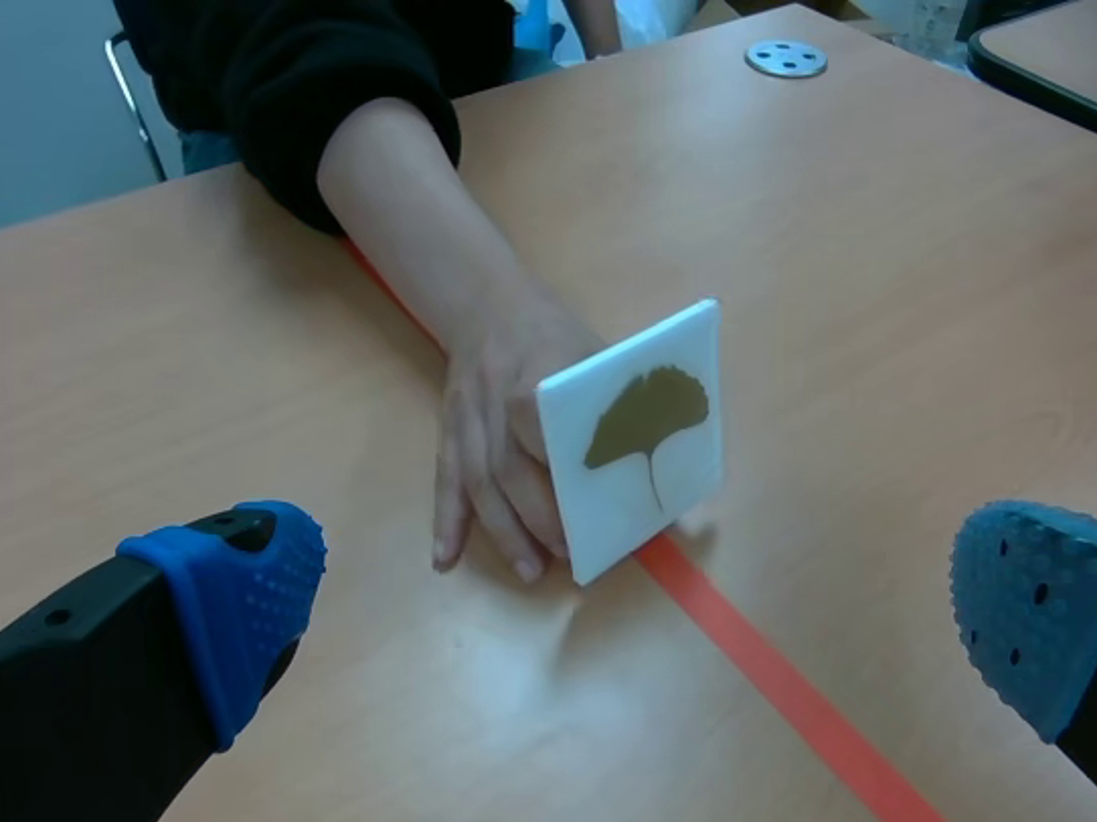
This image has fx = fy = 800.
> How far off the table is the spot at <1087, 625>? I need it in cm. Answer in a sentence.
It's 23.5 cm up.
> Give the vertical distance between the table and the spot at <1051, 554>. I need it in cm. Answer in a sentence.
Its height is 23.6 cm.
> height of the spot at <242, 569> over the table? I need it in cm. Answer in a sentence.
Its height is 22.9 cm.
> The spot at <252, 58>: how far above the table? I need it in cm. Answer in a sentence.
Its height is 11.0 cm.
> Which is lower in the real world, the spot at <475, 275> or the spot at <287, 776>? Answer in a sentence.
The spot at <287, 776> is lower.
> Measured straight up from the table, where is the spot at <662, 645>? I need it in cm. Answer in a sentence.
Its height is 0.0 cm.
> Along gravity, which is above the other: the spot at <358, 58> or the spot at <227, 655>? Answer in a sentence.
It's the spot at <227, 655>.
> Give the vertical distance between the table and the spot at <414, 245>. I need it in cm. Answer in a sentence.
Its height is 6.4 cm.
